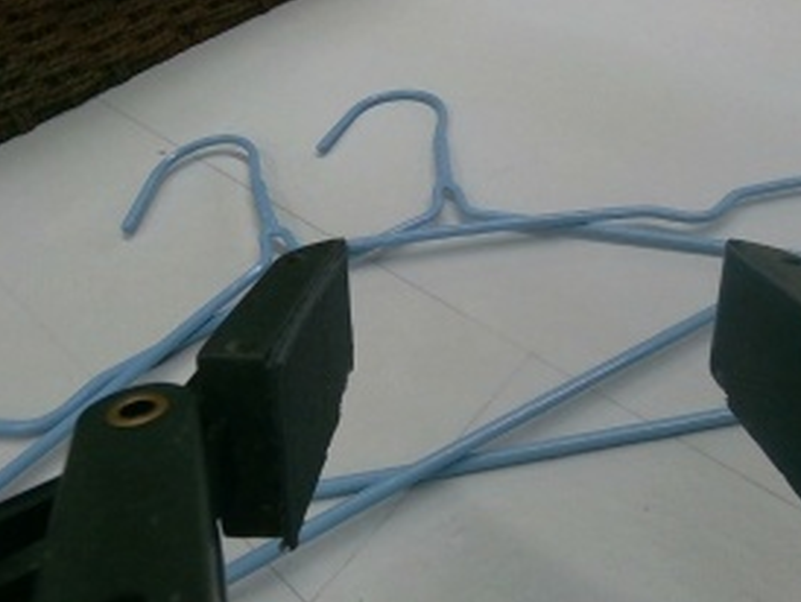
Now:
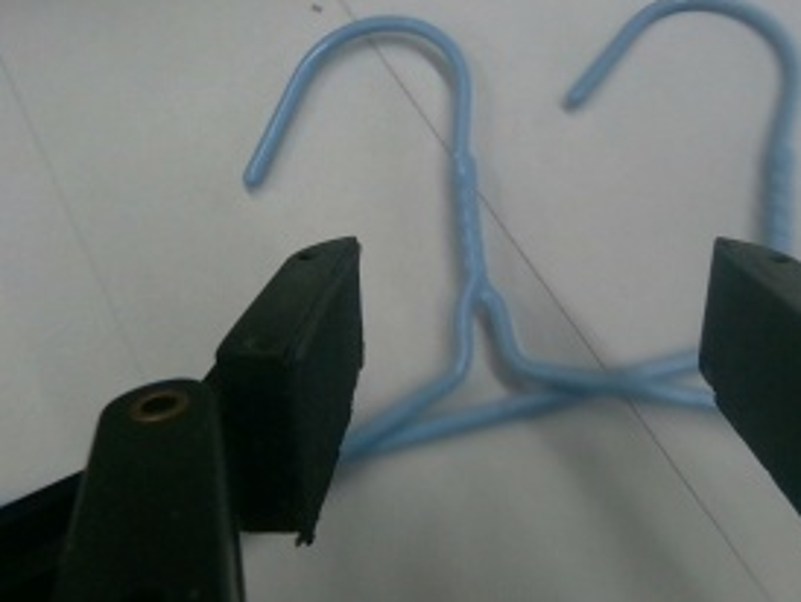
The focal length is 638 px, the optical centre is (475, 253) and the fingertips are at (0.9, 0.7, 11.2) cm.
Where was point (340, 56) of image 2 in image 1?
[180, 166]
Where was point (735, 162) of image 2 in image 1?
[421, 153]
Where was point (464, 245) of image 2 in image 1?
[264, 217]
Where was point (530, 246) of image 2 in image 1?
[305, 213]
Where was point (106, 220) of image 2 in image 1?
[26, 277]
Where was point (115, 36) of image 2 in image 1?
[27, 194]
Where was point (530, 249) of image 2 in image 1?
[305, 214]
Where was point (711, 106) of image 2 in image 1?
[403, 135]
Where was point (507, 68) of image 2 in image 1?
[281, 147]
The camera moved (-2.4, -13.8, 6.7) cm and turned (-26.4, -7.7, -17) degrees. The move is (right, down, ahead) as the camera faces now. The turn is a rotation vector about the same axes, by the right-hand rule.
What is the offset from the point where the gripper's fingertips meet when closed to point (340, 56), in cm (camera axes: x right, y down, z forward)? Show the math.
In image 1: (180, 166)
Lens distortion: small
Without the rotation = (180, 166) rotated by (26.4, 7.7, 17) degrees = (318, -253)
Disparity in y = -253 - 56 = -309 px
Pixels from centre = -253 - 253 = -506 px
Depth = (focal length * move down - pixels from centre * move ahead) / disparity = (638 * (-13.8) - (-506) * 6.7) / (-309) = (-8804.4 - (-3390.2)) / (-309) = -5414.2 / (-309) = 17.5 cm
Right of the camera = (x - centre x) * depth / focal length = (340 - 475) * 17.5 / 638 = -3.7 cm
Down from the camera = (y - centre y) * depth / focal length = (56 - 253) * 17.5 / 638 = -5.4 cm
Offset = (right, down, depth) - fingertips = (-3.7, -5.4, 17.5) - (0.9, 0.7, 11.2) = (-4.6, -6.1, 6.3) cm
Would closing now pinch that exact spot? no
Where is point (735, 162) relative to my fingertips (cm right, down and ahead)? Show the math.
In image 1: (421, 153)
Lens distortion: small
Without the rotation = (421, 153) rotated by (26.4, 7.7, 17) degrees = (594, -195)
Disparity in y = -195 - 162 = -357 px
Pixels from centre = -195 - 253 = -448 px
Depth = (focal length * move down - pixels from centre * move ahead) / disparity = (638 * (-13.8) - (-448) * 6.7) / (-357) = (-8804.4 - (-3001.6)) / (-357) = -5802.8 / (-357) = 16.3 cm
Right of the camera = (x - centre x) * depth / focal length = (735 - 475) * 16.3 / 638 = 6.6 cm
Down from the camera = (y - centre y) * depth / focal length = (162 - 253) * 16.3 / 638 = -2.3 cm
Offset = (right, down, depth) - fingertips = (6.6, -2.3, 16.3) - (0.9, 0.7, 11.2) = (5.7, -3.0, 5.1) cm
Would closing now pinch that exact spot? no
